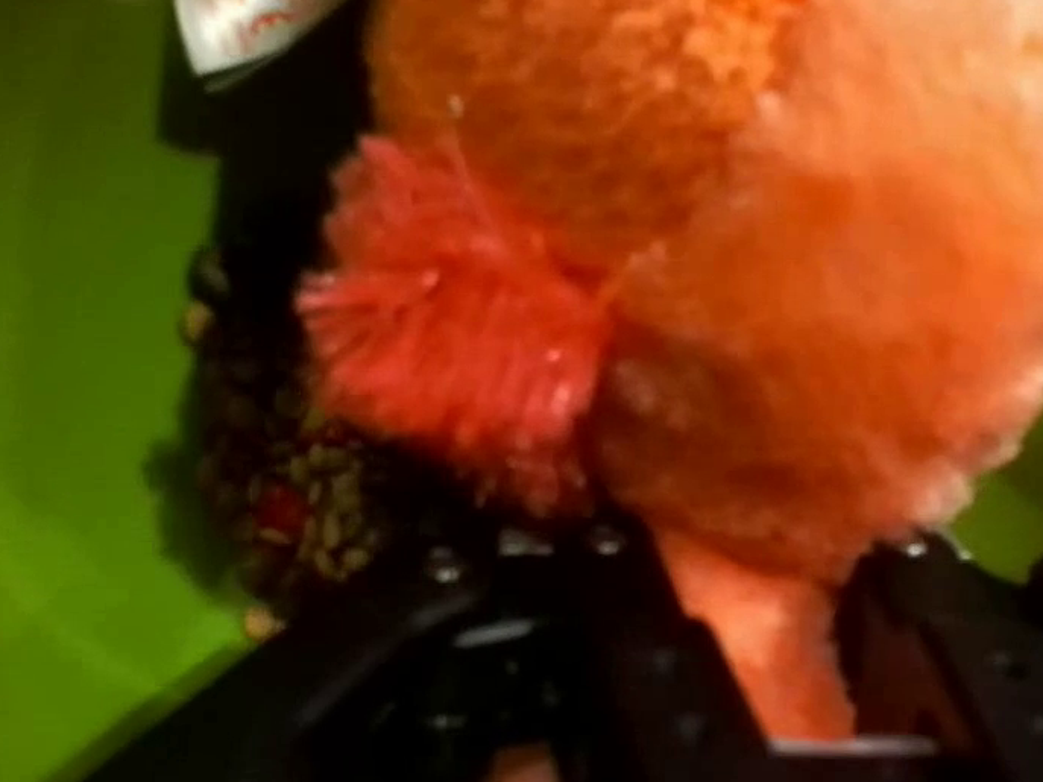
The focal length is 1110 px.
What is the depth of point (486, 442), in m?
0.120
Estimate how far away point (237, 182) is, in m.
0.165
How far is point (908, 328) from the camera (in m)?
0.111
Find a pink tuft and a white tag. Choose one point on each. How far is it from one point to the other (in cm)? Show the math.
Pink tuft: at (466, 322), depth ≈ 12.0 cm
White tag: at (266, 0), depth ≈ 13.8 cm
Difference across the image ≈ 4.8 cm
Depth difference = 13.8 − 12.0 = 1.8 cm
Distance = √(difference across the image² + depth difference²) = √(4.8² + 1.8²) = 5.1 cm
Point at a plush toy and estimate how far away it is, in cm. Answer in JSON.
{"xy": [860, 246], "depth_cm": 11.0}
